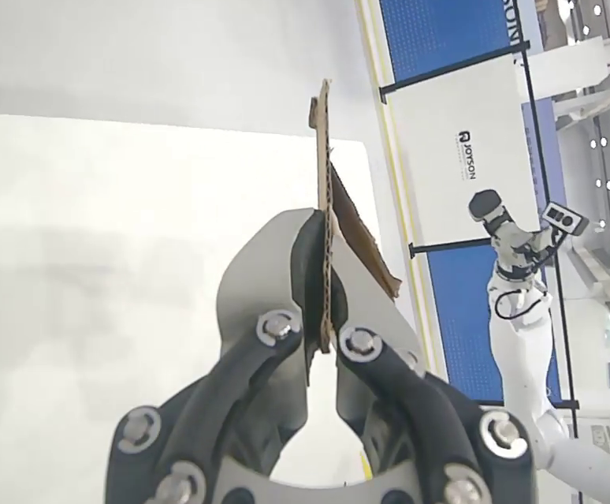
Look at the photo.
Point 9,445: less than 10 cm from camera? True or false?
false
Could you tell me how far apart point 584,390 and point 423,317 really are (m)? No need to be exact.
3.07 m
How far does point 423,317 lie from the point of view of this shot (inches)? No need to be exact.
140 in
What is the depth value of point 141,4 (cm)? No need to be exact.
113 cm
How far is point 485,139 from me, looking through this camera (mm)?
2945 mm
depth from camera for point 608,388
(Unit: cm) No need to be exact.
488 cm
